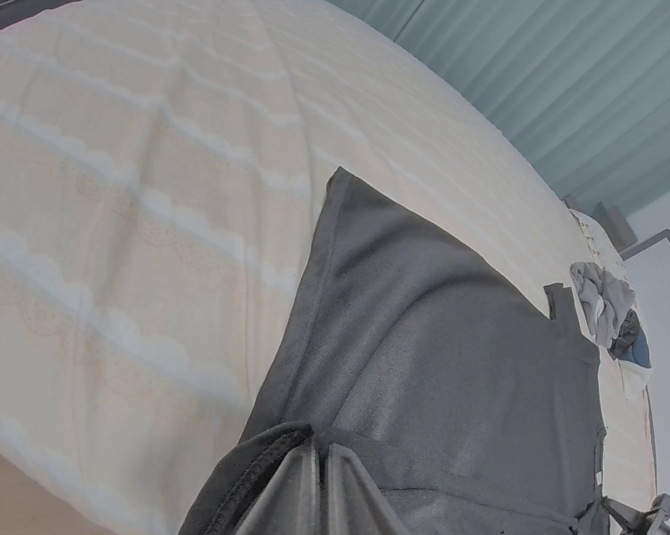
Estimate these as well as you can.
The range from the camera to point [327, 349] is 15 cm.
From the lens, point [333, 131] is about 29 cm away.
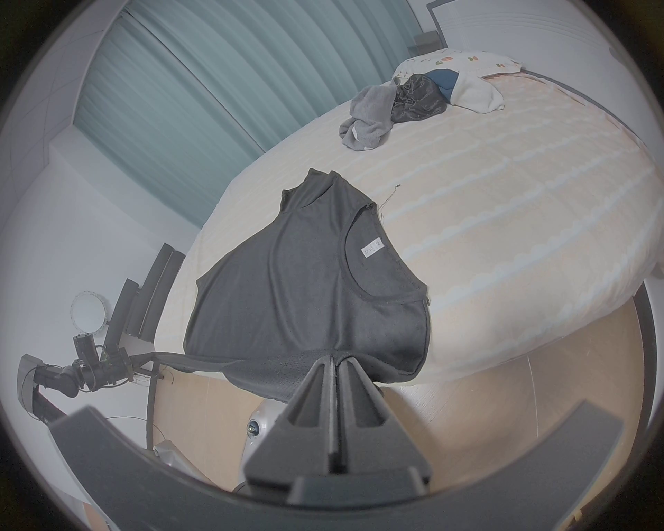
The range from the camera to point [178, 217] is 206 cm.
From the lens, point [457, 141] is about 27 cm away.
